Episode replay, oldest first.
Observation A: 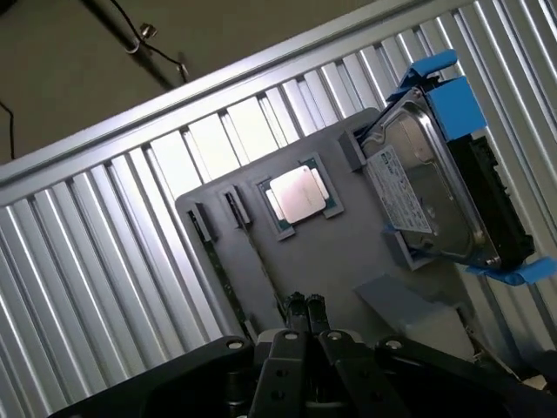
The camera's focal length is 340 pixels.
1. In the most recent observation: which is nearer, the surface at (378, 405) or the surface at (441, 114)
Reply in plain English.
The surface at (378, 405) sits closer.
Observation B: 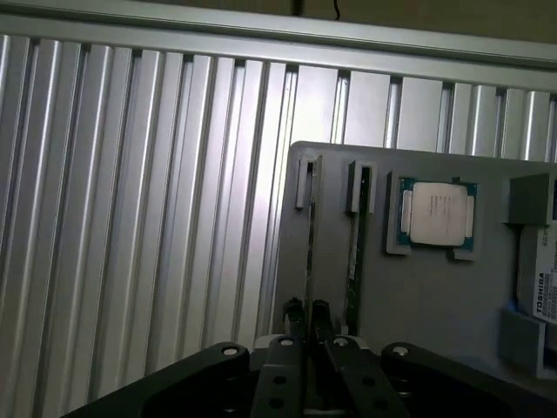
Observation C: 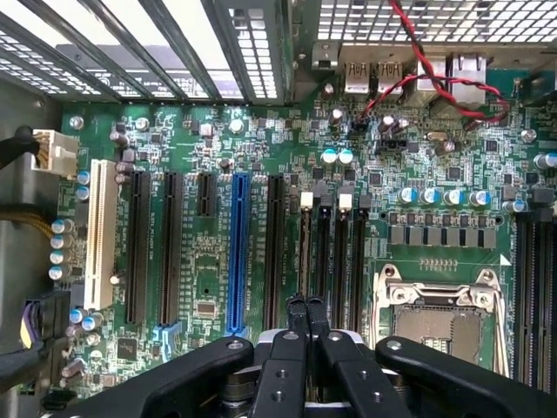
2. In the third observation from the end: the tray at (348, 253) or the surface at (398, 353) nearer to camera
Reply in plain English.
The surface at (398, 353) is in front.
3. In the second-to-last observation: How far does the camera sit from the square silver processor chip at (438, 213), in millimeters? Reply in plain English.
Roughly 231 mm from the viewpoint.
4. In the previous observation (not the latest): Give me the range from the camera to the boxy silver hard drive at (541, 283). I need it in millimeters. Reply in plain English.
It's roughly 211 mm from the lens.
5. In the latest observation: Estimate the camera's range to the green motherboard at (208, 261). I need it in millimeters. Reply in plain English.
That's 205 mm.
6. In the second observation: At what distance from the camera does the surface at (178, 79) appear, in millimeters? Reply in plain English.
Somewhere near 261 mm.
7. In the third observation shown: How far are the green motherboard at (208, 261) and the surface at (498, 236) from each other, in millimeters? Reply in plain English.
Around 170 mm.
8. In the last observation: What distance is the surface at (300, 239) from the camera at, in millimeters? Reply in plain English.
Its depth is about 199 mm.
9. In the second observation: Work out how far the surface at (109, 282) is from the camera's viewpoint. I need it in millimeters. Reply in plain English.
256 mm or so.
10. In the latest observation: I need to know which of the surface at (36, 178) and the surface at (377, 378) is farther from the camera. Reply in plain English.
It's the surface at (36, 178).
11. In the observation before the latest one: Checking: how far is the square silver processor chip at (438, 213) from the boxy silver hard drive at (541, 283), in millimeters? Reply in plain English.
Looks like 74 mm.
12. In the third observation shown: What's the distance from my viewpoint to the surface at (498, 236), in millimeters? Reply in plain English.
Roughly 196 mm.
